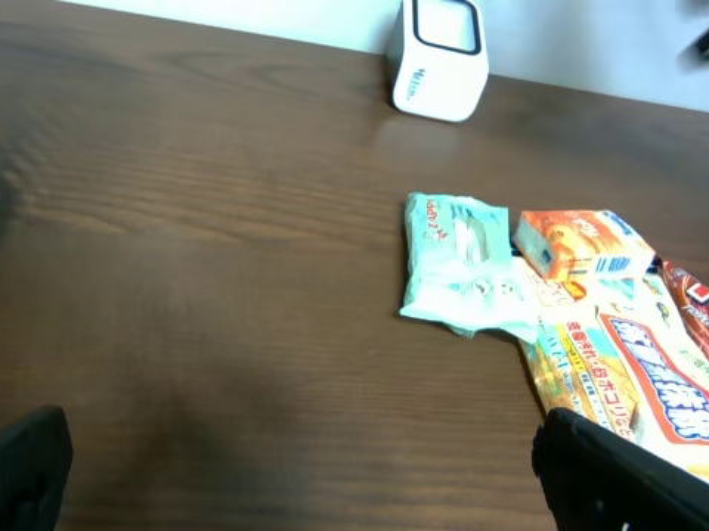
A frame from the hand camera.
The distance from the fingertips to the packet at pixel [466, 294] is 22.3 cm.
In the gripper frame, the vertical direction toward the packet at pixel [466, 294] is down.
